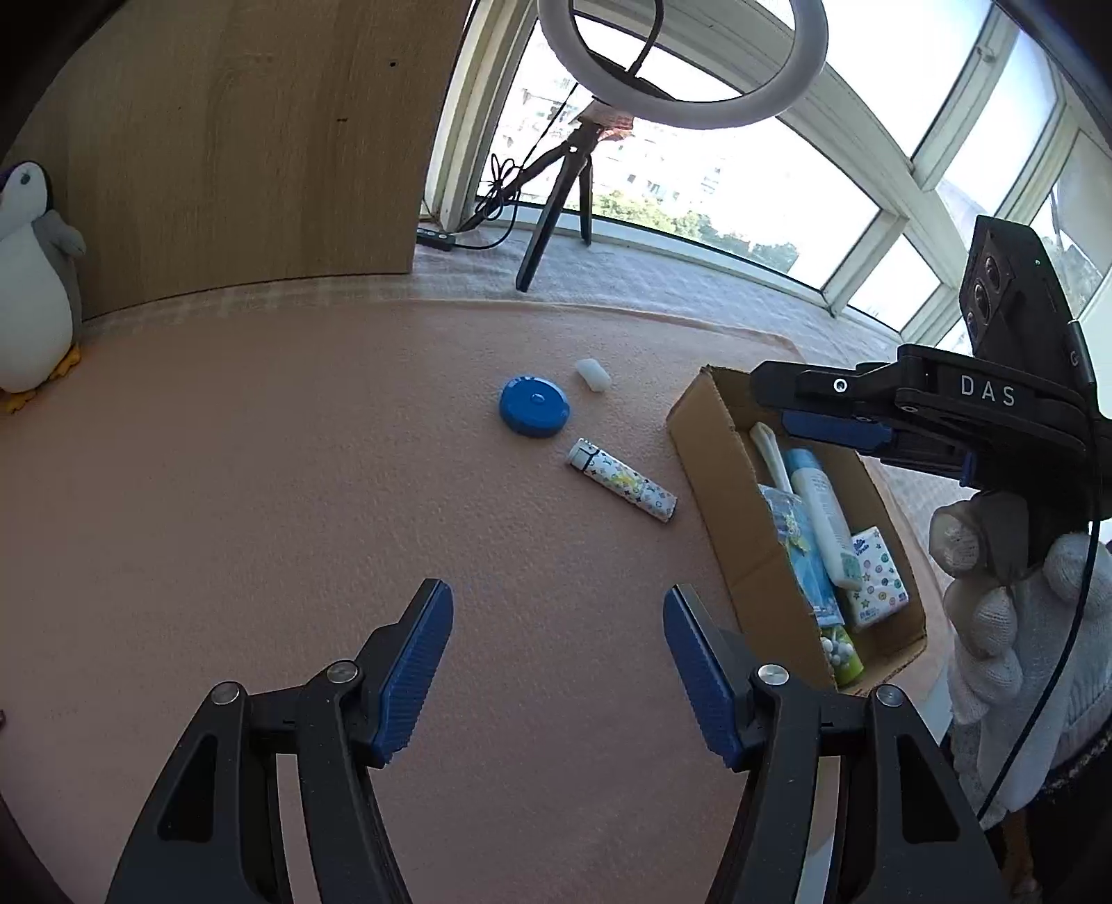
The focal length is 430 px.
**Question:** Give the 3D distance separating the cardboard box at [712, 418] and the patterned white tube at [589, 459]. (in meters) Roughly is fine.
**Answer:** about 0.09 meters

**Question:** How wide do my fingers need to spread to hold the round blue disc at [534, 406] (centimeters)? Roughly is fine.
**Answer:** about 5 centimeters

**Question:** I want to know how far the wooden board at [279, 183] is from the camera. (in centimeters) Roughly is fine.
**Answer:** about 24 centimeters

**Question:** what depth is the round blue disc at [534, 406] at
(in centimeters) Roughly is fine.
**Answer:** about 30 centimeters

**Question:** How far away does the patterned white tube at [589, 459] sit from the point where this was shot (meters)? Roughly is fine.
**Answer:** about 0.29 meters

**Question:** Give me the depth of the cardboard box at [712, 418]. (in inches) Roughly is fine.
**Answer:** about 11 inches

